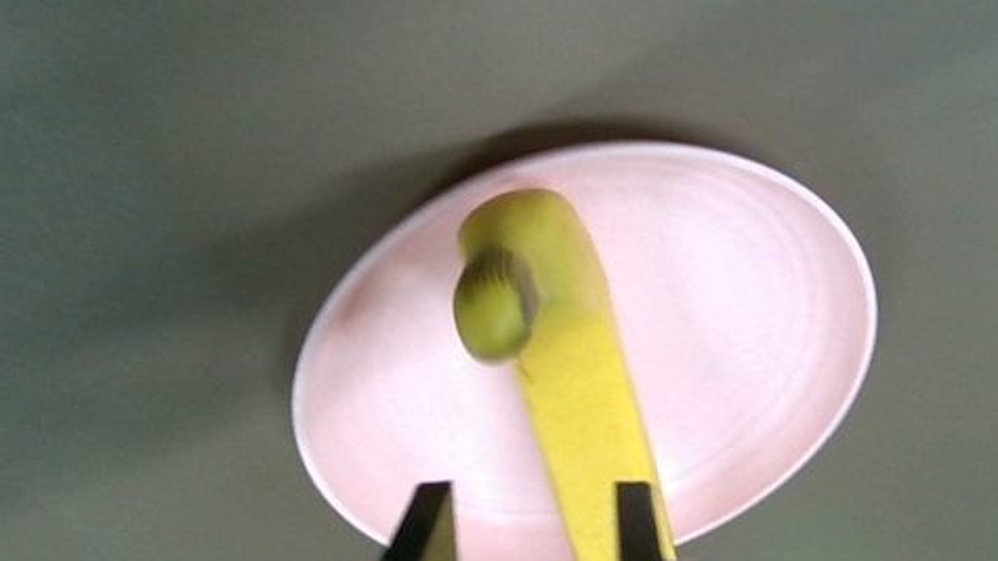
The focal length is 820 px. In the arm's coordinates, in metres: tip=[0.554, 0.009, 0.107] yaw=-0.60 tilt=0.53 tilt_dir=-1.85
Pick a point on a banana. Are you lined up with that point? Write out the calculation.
Banana: pixel (564, 377)
Where the gripper would land: (507, 368)
Gap right in the picture ≈ 0.017 m
Gap up in the picture ≈ -0.023 m
Picture right, in the arm's axes = (cos(yaw), sin(yaw)) = (cos(-0.60), sin(-0.60)) = (0.825, -0.565)
Picture up, in the arm's axes = (-sin(yaw), cos(yaw)) = (0.565, 0.825)
Move = gap right · picture right + gap up · picture up = 0.017 · (0.825, -0.565) + (-0.023) · (0.565, 0.825) = (0.001, -0.029) m
Goal = tip + move = (0.554, 0.009) + (0.001, -0.029) = (0.555, -0.020) m
Distance to move = √(0.001² + (-0.029)²) = 0.029 m
Lined up (within 0.02 m)? 0.029 ≥ 0.02, so no
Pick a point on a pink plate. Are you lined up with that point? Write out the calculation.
Pink plate: pixel (751, 314)
Where the gripper would land: (507, 368)
Gap right in the picture ≈ 0.090 m
Gap up in the picture ≈ -0.044 m (as if seen from straight overhead; perspective puts the point's pixel above the landing spot)
Picture right, in the arm's axes = (cos(yaw), sin(yaw)) = (cos(-0.60), sin(-0.60)) = (0.825, -0.565)
Picture up, in the arm's axes = (-sin(yaw), cos(yaw)) = (0.565, 0.825)
Move = gap right · picture right + gap up · picture up = 0.090 · (0.825, -0.565) + (-0.044) · (0.565, 0.825) = (0.049, -0.087) m
Goal = tip + move = (0.554, 0.009) + (0.049, -0.087) = (0.603, -0.078) m
Distance to move = √(0.049² + (-0.087)²) = 0.100 m
Lined up (within 0.02 m)? 0.100 ≥ 0.02, so no
